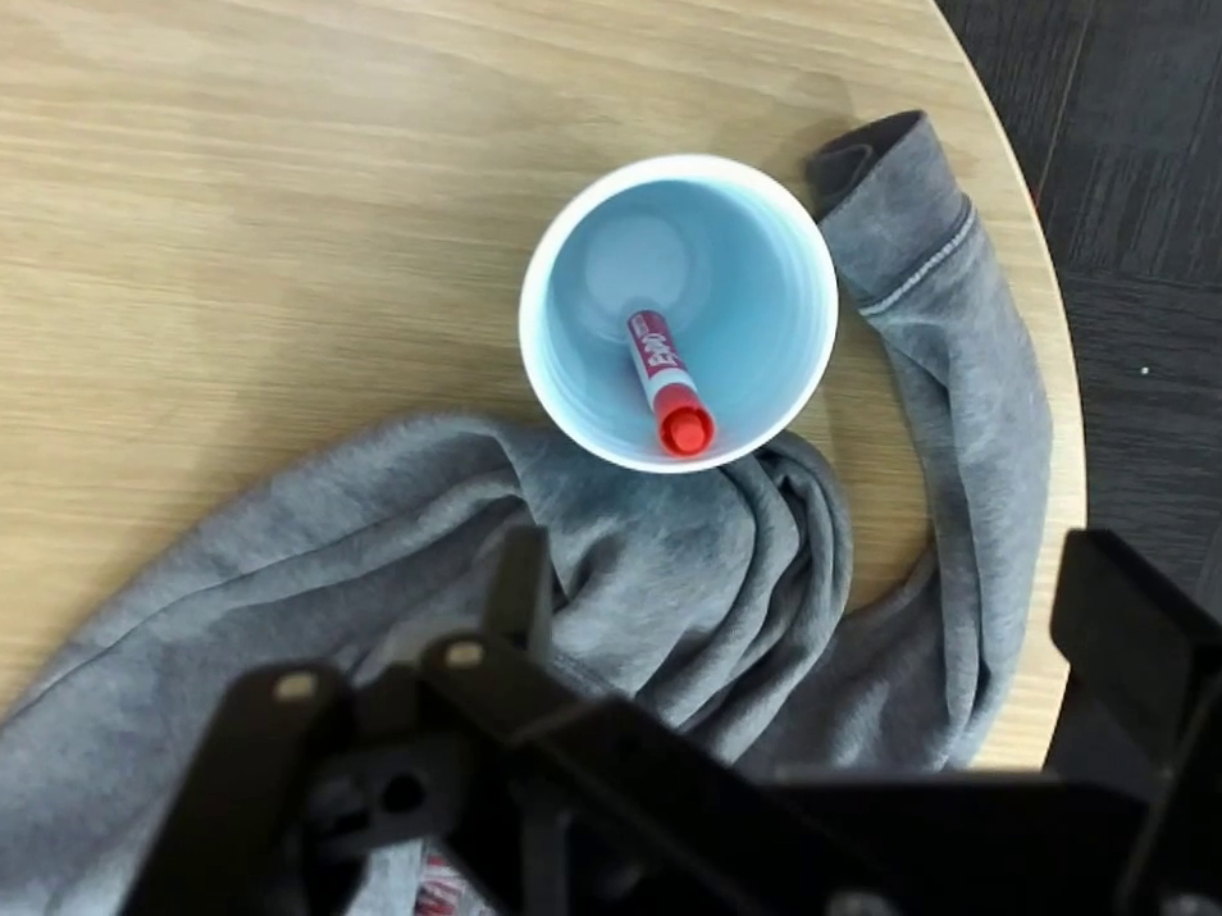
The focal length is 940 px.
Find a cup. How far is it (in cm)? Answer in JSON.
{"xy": [687, 241], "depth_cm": 37.5}
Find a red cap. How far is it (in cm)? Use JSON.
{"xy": [682, 414], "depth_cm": 29.2}
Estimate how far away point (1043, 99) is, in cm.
116.1
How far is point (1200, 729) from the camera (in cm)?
9.4
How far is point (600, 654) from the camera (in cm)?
34.6
